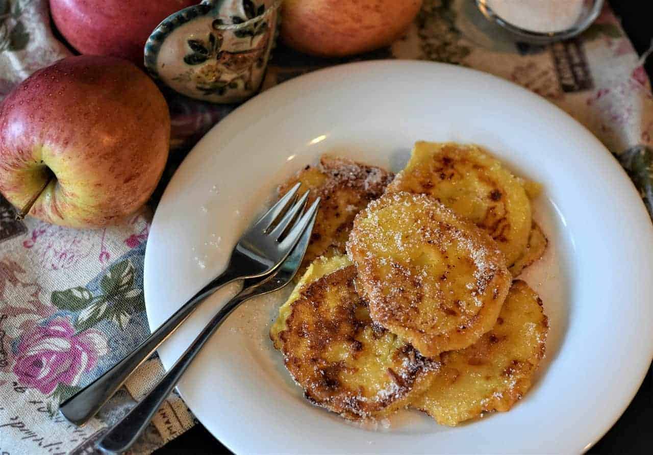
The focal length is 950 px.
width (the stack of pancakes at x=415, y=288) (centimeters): 13
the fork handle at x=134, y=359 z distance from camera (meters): 0.43
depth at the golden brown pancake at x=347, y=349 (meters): 0.43
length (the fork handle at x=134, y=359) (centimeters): 10
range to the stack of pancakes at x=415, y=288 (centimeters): 43
